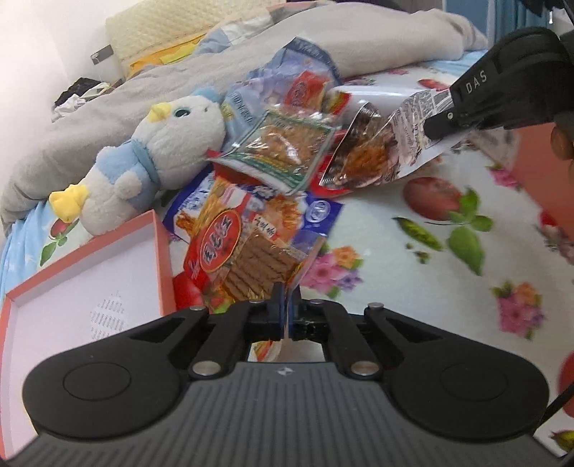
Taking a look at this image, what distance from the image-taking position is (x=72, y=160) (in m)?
0.411

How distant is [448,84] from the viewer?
1.435 feet

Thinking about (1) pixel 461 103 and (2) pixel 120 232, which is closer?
(1) pixel 461 103

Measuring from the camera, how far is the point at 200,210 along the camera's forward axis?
0.266 meters

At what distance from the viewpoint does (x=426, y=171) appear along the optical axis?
0.909ft

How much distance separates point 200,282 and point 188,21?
1.805 meters

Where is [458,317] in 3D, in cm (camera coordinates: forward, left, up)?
(16.2, -12.9, -6.9)

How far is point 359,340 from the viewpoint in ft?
0.240

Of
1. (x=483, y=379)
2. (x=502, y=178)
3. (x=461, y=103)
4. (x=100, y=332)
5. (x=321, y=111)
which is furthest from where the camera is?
(x=321, y=111)

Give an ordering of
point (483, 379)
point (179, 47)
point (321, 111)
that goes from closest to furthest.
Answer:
point (483, 379) < point (321, 111) < point (179, 47)

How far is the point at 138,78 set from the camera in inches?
21.72

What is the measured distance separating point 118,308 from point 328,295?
0.669ft

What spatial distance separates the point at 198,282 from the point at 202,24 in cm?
179.3

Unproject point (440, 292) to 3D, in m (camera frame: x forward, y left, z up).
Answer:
(0.179, -0.120, -0.053)

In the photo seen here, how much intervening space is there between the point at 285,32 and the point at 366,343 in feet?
2.731

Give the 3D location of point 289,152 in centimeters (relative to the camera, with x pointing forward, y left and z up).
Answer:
(30.3, -0.3, 8.3)

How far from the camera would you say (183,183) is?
0.994 feet

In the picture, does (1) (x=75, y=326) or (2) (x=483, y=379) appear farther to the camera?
(1) (x=75, y=326)

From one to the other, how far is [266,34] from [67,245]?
0.772m

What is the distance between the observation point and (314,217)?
252 mm

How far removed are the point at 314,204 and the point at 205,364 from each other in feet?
0.704

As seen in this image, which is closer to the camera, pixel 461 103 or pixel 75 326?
pixel 461 103

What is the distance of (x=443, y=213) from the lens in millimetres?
231
